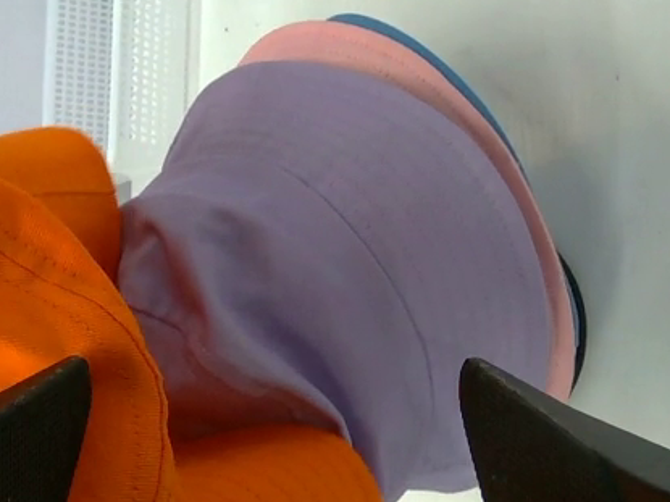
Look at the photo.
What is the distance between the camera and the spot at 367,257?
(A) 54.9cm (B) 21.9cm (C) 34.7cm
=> B
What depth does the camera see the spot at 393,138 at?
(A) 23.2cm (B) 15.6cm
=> A
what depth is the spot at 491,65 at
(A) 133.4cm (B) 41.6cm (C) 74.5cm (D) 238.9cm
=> B
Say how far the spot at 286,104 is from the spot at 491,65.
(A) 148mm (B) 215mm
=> B
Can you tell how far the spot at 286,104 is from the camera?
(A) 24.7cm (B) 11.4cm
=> A
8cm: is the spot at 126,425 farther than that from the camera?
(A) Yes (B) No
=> A
